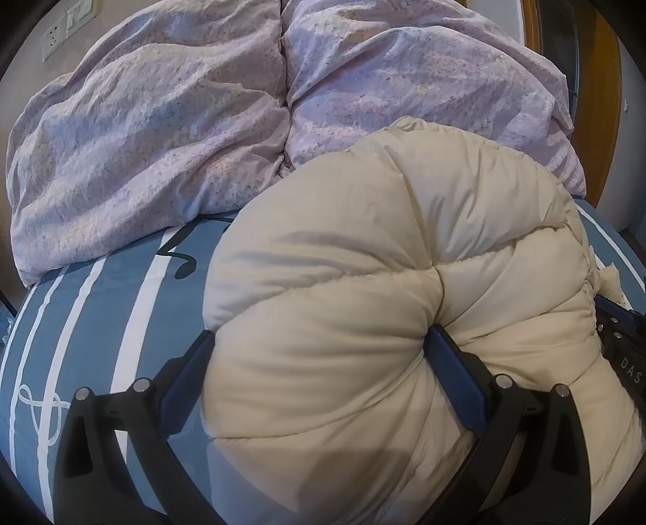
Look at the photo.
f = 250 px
The segment joining the surface at column 349, row 61 and the surface at column 228, row 164 has a length of 17.9 centimeters.
The segment joining the surface at column 422, row 337 and the surface at column 508, row 303 has a length of 4.5 centimeters.
The segment joining the surface at column 160, row 211 and the surface at column 149, row 229 has a length of 3.3 centimeters.
From where the picture was taken, the surface at column 228, row 164 is about 24.2 centimeters away.
For the surface at column 422, row 337 versus the surface at column 349, row 61, closer to the camera is the surface at column 422, row 337.
